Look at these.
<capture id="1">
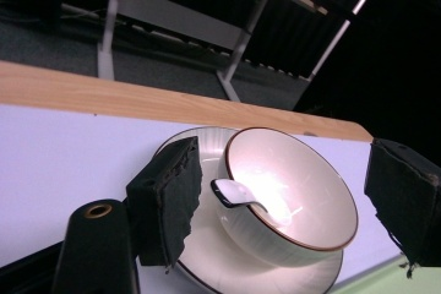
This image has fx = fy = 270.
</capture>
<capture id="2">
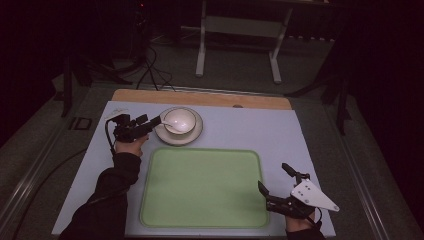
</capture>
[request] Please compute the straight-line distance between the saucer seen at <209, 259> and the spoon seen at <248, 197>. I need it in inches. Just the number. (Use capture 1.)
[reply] 2.8
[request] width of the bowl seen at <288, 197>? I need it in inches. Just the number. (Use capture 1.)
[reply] 4.0
